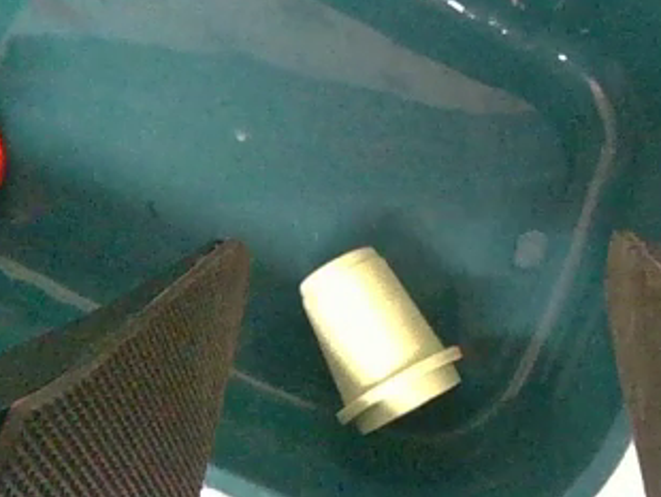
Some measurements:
[request] Need depth of the spot at (320, 152) from the camera. Tell me briefly.
[reply] I'd say 10 inches.
[request] Need depth of the spot at (182, 346) from the camera. Tell me briefly.
[reply] I'd say 5 inches.
[request] Need depth of the spot at (124, 263) from the camera. Tell me briefly.
[reply] I'd say 10 inches.
